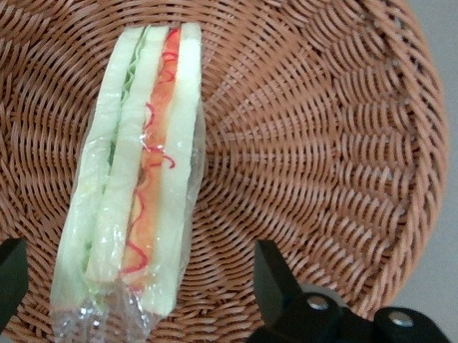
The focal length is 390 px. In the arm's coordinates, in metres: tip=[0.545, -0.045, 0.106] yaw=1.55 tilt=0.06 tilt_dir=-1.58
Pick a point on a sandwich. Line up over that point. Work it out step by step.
Sandwich: at (139, 176)
Where the gripper would land: (143, 245)
Gap right in the image ≈ -0.002 m
Gap up in the image ≈ 0.028 m
Image right, in the arm's axes = (cos(yaw), sin(yaw)) = (cos(1.55), sin(1.55)) = (0.021, 1.000)
Image up, in the arm's axes = (-sin(yaw), cos(yaw)) = (-1.000, 0.021)
Move = gap right · image right + gap up · image up = -0.002 · (0.021, 1.000) + 0.028 · (-1.000, 0.021) = (-0.028, -0.001) m
Goal = tip + move = (0.545, -0.045) + (-0.028, -0.001) = (0.517, -0.046) m
Length of the move = √((-0.028)² + (-0.001)²) = 0.028 m
Lined up before the move (within 0.02 m)? 0.028 ≥ 0.02, so no
